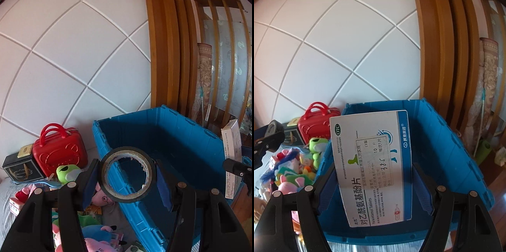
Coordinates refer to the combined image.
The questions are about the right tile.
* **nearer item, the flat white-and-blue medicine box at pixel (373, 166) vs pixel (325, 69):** The flat white-and-blue medicine box at pixel (373, 166)
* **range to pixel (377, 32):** 53 cm
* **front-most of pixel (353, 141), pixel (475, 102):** Pixel (353, 141)
